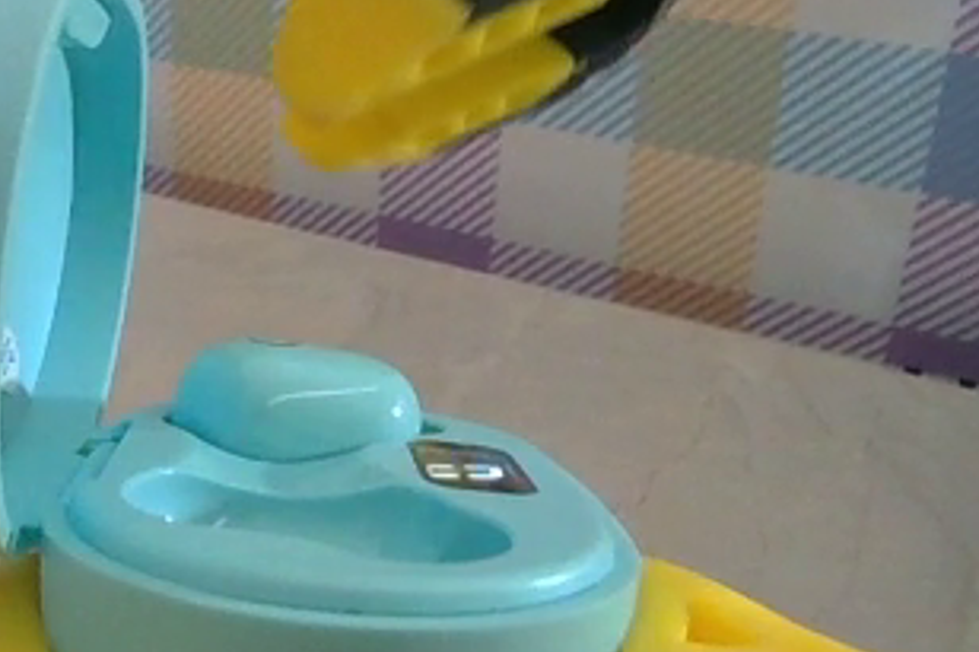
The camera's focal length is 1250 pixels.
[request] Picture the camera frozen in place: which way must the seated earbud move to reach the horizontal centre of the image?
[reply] Right
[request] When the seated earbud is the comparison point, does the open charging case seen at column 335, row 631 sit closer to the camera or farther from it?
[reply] Closer
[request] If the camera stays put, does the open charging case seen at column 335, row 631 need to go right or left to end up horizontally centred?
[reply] Right
